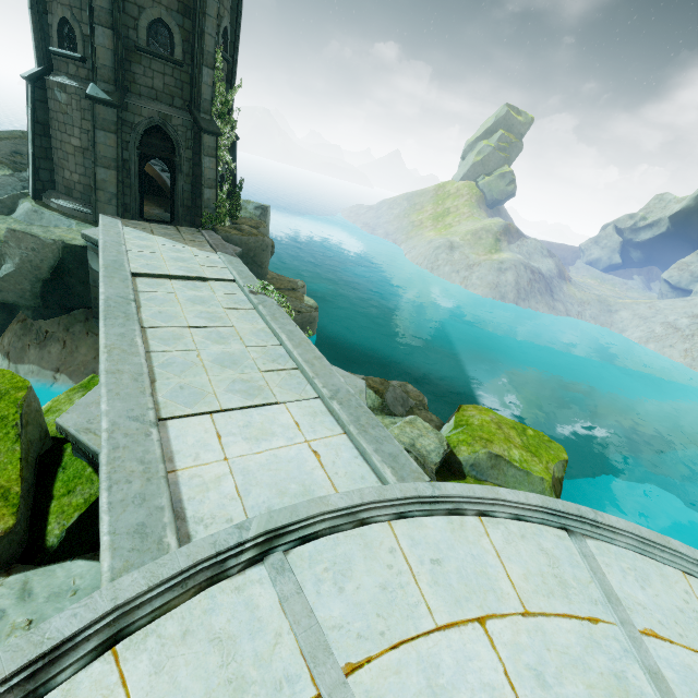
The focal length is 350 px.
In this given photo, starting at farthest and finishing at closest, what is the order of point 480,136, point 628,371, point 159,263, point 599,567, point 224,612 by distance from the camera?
point 480,136
point 628,371
point 159,263
point 599,567
point 224,612

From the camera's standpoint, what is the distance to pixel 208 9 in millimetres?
12359

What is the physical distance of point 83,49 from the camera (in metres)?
11.8

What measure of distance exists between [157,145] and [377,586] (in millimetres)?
16343

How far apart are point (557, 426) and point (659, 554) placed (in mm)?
29086

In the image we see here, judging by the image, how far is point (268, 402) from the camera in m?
6.31

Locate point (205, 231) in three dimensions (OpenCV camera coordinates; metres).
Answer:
(-6.09, -4.98, 14.81)

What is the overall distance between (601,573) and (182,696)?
206 inches

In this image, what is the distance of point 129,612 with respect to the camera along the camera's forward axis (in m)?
3.10

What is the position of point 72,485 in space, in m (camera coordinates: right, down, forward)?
(-3.74, 1.85, 4.73)

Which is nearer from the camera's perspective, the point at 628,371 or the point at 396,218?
the point at 628,371

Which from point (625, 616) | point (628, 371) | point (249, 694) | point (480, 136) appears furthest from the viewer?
point (480, 136)

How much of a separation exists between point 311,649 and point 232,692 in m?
0.71

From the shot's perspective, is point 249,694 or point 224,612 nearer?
point 249,694

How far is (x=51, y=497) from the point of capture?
15.2 ft

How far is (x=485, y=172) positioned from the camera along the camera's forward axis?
63656mm

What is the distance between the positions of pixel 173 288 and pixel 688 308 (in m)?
54.8

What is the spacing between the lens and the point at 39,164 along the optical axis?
44.7ft

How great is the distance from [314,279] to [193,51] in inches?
1456

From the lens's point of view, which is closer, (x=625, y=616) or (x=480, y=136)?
(x=625, y=616)

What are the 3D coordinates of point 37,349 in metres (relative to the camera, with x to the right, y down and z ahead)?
(-10.90, 0.02, 12.22)

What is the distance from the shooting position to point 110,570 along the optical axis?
3.29 metres

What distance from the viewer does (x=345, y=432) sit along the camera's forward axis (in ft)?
20.4
